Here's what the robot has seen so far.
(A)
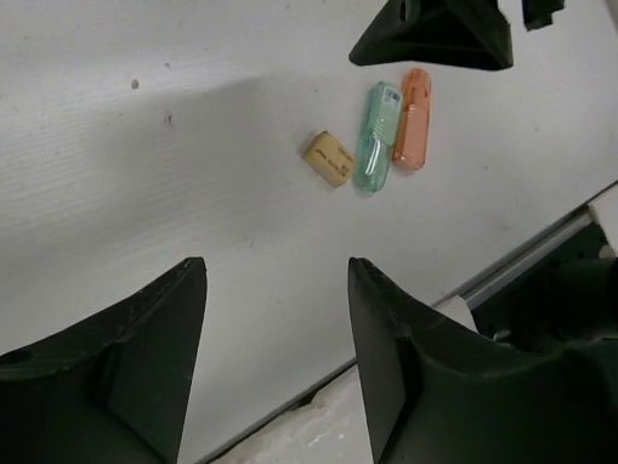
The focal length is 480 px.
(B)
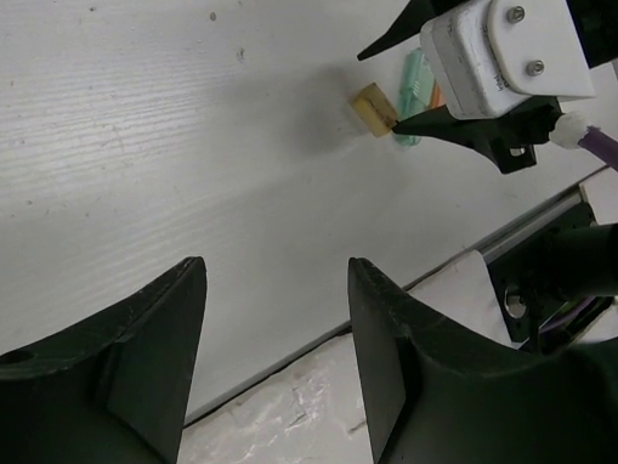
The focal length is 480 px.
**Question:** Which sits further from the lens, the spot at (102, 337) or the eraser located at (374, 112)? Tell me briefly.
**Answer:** The eraser located at (374, 112), I'd say.

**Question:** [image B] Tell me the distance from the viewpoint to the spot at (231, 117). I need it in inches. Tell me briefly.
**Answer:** About 11.0 inches from the camera.

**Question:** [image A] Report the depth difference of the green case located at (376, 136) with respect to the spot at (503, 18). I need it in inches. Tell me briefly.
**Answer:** 5.9 inches farther.

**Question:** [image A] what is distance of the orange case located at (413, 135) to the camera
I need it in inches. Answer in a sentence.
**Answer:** It's 13.9 inches away.

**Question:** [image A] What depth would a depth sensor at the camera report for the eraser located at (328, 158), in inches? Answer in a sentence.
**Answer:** Its depth is about 12.3 inches.

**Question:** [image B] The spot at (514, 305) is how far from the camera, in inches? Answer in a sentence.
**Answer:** The depth is 16.2 inches.

